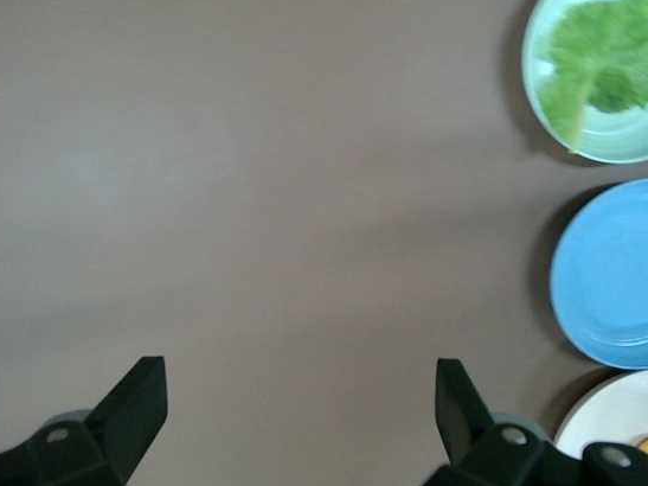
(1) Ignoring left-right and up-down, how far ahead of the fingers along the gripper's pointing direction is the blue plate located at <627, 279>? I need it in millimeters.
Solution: 306 mm
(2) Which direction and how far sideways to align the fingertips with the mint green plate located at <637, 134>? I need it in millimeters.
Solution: right by 316 mm
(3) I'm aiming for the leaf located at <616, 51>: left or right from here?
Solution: right
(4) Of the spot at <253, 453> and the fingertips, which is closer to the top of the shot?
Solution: the fingertips
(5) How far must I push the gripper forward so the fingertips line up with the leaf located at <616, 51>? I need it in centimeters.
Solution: 29 cm
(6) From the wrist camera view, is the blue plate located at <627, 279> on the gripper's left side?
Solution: no
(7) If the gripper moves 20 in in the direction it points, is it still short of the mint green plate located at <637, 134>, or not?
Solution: no
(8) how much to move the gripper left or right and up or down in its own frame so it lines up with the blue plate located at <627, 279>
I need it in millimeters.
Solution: right by 318 mm / down by 36 mm
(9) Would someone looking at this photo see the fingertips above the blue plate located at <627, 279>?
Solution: no
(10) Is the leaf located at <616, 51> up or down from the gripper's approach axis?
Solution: up
